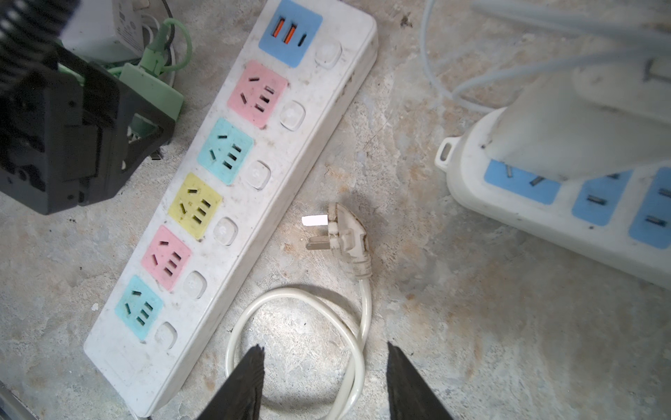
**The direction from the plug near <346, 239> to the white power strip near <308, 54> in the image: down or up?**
up

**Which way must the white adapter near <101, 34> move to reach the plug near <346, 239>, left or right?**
right

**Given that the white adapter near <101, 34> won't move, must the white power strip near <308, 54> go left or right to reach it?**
left

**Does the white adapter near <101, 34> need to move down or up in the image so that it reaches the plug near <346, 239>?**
down

